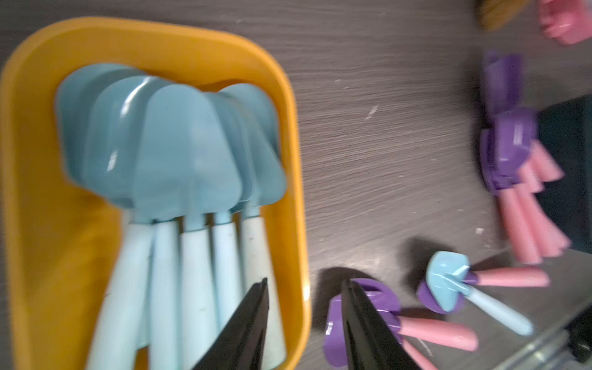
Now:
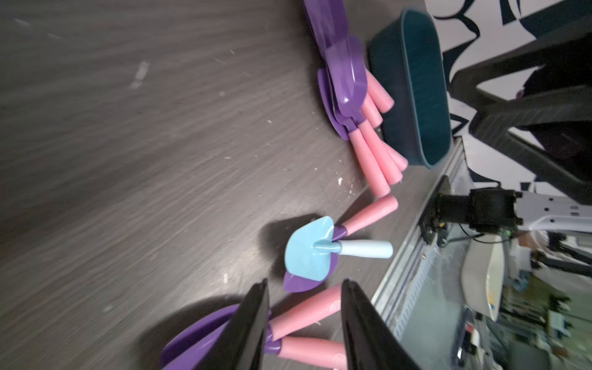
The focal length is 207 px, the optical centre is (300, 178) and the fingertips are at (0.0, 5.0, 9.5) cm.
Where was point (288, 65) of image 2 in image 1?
[457, 121]
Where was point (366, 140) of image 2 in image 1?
[520, 202]
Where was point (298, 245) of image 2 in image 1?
[437, 266]
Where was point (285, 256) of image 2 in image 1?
[427, 272]
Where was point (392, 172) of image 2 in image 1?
[548, 244]
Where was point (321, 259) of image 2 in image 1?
[448, 292]
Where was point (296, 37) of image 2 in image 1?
[468, 101]
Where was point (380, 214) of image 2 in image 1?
[523, 282]
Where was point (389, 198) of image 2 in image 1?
[537, 270]
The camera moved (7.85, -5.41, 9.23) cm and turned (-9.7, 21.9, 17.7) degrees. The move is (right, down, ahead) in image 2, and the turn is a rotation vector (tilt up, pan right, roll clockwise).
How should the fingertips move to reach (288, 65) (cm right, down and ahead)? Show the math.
In image 1: (457, 121)
Lens distortion: small
Without the rotation = (457, 121) rotated by (9.7, -21.9, -17.7) degrees = (338, 64)
Shift in x = 338 - 288 = 50 px
Pixels from centre = 338 - 300 = 38 px
Depth = (focal length * move right - pixels from centre * move ahead) / shift = (207 * 7.85 - 38 * 9.23) / 50 = (1624.95 - 350.74) / 50 = 1274.21 / 50 = 25.5 cm
Right of the camera: about -1.6 cm
Down from the camera: about -13.0 cm
Offset = (right, down, depth) - fingertips = (-1.6, -13.0, 25.5) - (0.0, 5.0, 9.5) = (-1.6, -18.0, 16.0) cm
Between the fingers? no
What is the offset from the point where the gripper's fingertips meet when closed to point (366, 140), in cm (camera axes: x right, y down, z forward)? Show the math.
In image 1: (520, 202)
Lens distortion: small
Without the rotation = (520, 202) rotated by (9.7, -21.9, -17.7) degrees = (392, 124)
Shift in x = 392 - 366 = 26 px
Pixels from centre = 392 - 300 = 92 px
Depth = (focal length * move right - pixels from centre * move ahead) / shift = (207 * 7.85 - 92 * 9.23) / 26 = (1624.95 - 849.16) / 26 = 775.79 / 26 = 29.8 cm
Right of the camera: about 9.4 cm
Down from the camera: about -5.0 cm
Offset = (right, down, depth) - fingertips = (9.4, -5.0, 29.8) - (0.0, 5.0, 9.5) = (9.4, -10.0, 20.3) cm
Between the fingers? no
